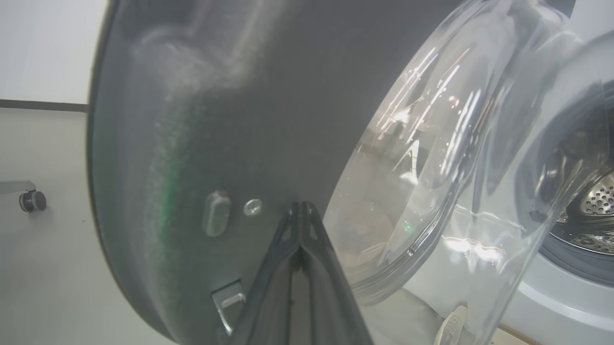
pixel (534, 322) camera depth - 41 centimetres
